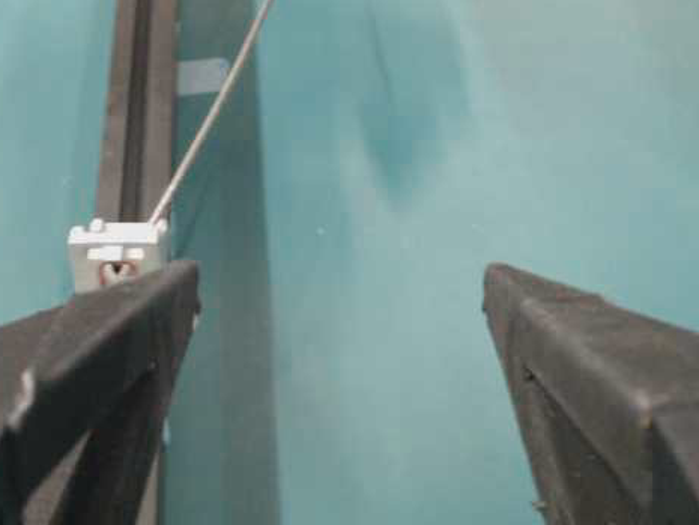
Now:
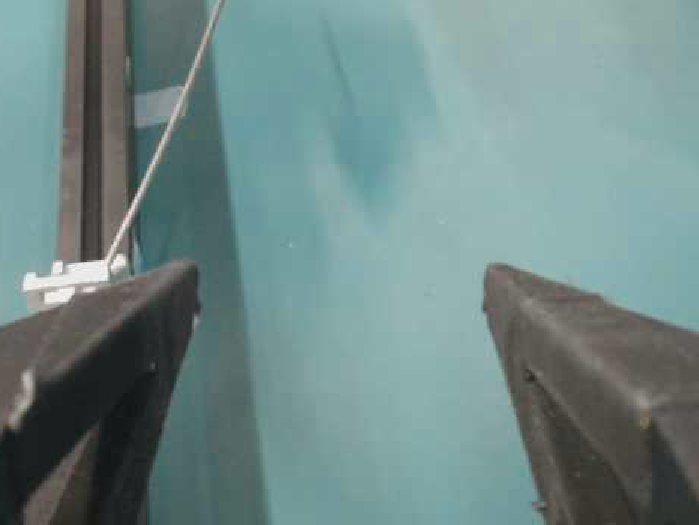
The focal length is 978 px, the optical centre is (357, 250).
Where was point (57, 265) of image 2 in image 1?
[96, 222]
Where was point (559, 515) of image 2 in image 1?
on the gripper
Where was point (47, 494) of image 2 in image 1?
on the gripper
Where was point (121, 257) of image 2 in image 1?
[162, 222]
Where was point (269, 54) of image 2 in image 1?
[312, 38]
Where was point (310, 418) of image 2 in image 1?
[324, 404]
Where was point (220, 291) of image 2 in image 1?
[245, 267]
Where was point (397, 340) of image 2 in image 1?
[416, 337]
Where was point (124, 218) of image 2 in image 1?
[169, 182]
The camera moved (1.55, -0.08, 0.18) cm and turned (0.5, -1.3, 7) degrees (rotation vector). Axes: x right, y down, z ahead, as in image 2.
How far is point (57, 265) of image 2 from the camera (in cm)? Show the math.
Same point in image 1: (96, 222)
Lens distortion: small
With the camera's turn undone = (96, 222) rotated by (-0.5, 1.3, -7) degrees = (119, 261)
Shift in x = 119 − 57 = 62 px
Pixels from centre = 119 − 357 = -238 px
Depth = (focal length × move right − pixels from centre × move ahead) ÷ shift = (978 × 1.55 − (-238) × 0.18) ÷ 62 = (1515.9 − (-42.84)) ÷ 62 = 1558.74 ÷ 62 = 25.1 cm
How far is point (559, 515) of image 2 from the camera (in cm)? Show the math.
Same point in image 1: it moves with the camera, so can't triangulate
Depth by eye ≈ 12.2 cm
